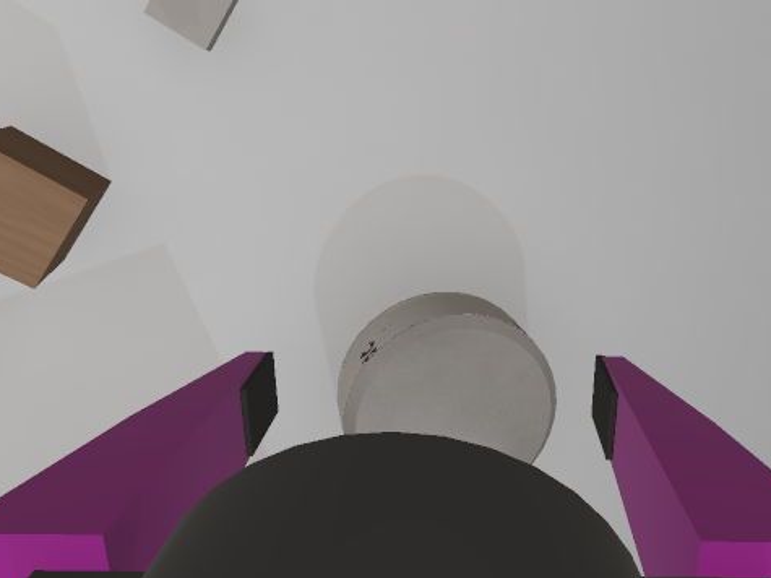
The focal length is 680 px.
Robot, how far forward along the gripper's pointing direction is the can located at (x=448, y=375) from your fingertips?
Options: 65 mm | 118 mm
65 mm

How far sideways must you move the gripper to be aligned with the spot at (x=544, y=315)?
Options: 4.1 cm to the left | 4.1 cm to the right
4.1 cm to the right

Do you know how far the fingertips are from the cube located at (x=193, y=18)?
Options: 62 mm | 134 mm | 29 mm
134 mm

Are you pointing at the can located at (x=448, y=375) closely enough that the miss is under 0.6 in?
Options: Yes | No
No

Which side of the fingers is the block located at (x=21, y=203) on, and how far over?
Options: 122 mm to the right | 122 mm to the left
122 mm to the left

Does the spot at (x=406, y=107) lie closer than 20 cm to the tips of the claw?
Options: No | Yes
Yes

